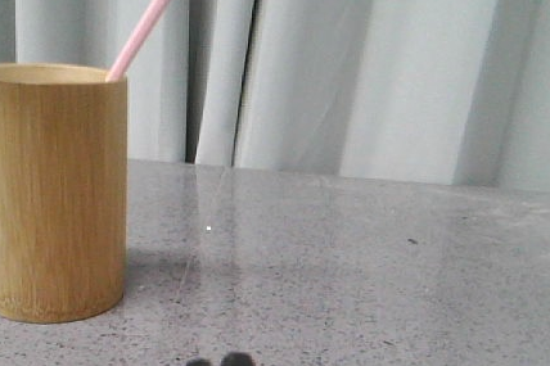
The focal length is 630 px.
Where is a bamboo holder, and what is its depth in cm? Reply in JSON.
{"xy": [48, 123], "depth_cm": 30.3}
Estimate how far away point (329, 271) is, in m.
0.435
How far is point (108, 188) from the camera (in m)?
0.333
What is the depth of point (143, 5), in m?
0.649
